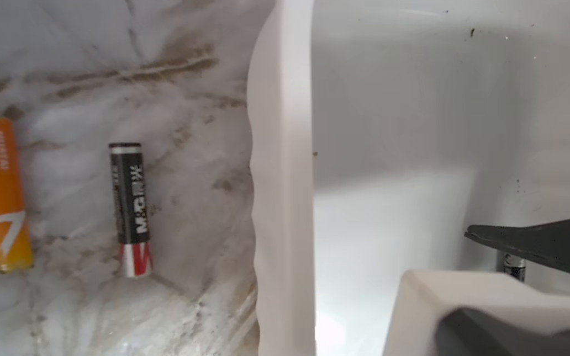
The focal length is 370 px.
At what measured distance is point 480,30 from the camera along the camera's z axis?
158mm

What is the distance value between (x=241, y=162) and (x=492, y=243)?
0.115 meters

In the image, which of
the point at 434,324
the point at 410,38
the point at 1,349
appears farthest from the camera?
the point at 410,38

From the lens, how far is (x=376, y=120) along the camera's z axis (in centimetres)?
15.2

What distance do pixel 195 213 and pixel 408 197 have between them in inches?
3.51

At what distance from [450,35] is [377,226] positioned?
8.0 cm

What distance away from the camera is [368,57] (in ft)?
0.489

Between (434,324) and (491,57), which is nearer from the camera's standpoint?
(434,324)

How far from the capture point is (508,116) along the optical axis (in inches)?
6.74

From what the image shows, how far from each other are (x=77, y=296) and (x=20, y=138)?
0.052 metres

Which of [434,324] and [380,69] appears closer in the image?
[434,324]

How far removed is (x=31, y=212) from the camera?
0.413 feet

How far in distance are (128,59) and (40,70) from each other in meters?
0.026

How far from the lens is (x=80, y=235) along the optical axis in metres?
0.130

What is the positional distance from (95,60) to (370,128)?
10.1 cm

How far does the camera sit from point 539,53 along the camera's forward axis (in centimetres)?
16.3

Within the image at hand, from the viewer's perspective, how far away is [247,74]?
0.470 feet

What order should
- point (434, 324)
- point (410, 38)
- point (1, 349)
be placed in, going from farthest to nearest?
point (410, 38)
point (1, 349)
point (434, 324)

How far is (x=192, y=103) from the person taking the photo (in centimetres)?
13.8

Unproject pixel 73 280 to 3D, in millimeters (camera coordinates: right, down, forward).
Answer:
(-72, 33, 130)

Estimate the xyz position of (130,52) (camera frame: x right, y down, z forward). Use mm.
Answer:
(-51, -38, 132)

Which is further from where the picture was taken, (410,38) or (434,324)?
(410,38)

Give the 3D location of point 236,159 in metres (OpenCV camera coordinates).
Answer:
(-0.018, -0.006, 0.144)
